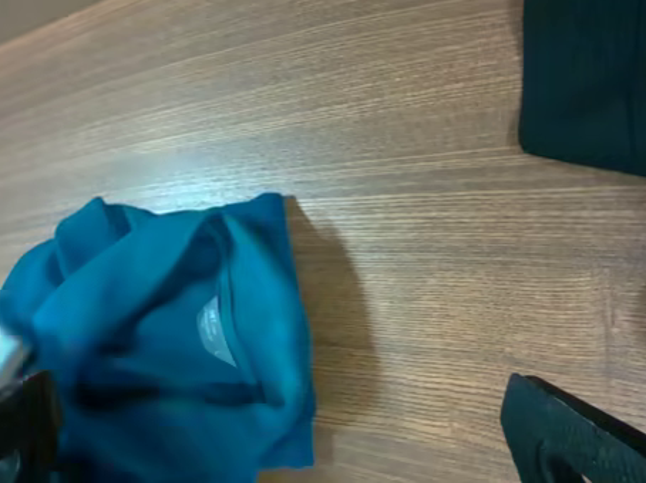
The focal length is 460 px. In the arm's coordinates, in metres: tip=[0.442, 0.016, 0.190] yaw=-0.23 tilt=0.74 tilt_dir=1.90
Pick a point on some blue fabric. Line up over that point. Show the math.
Blue fabric: at (179, 418)
Going straight down, the gripper lands at: (440, 340)
Error right in the image ≈ -0.151 m
Error up in the image ≈ -0.050 m
Image right, in the arm's axes = (cos(yaw), sin(yaw)) = (cos(-0.23), sin(-0.23)) = (0.974, -0.228)
Image up, in the arm's axes = (-sin(yaw), cos(yaw)) = (0.228, 0.974)
Move = error right × image right + error up × image up = -0.151 × (0.974, -0.228) + (-0.050) × (0.228, 0.974) = (-0.158, -0.014) m
Target = tip + move = (0.442, 0.016) + (-0.158, -0.014) = (0.284, 0.002) m
Distance to move = √((-0.158)² + (-0.014)²) = 0.159 m
Lined up to begin with (within 0.02 m)? 0.159 ≥ 0.02, so no
